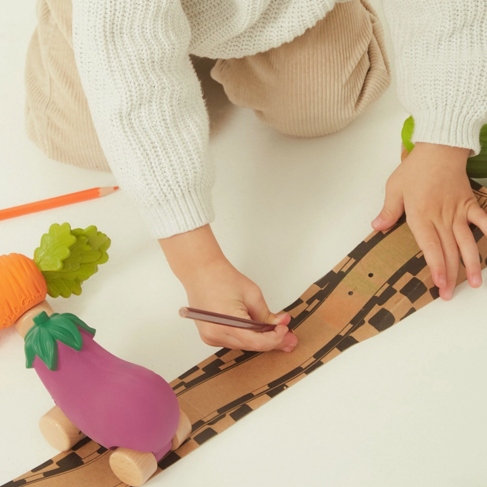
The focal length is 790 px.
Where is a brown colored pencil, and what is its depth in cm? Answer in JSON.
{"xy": [225, 319], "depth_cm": 60.4}
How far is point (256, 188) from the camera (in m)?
0.821
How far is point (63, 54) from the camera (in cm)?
84.1
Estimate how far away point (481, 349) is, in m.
0.642
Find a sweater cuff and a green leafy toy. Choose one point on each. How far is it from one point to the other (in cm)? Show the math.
Sweater cuff: at (180, 214), depth ~ 65.9 cm
Green leafy toy: at (69, 257), depth ~ 68.7 cm
Gap across the image ~ 10.4 cm
Depth gap = 68.7 - 65.9 = 2.8 cm
Straight-line distance = sqrt(gap across the image**2 + depth gap**2) = sqrt(10.4**2 + 2.8**2) = 10.8 cm
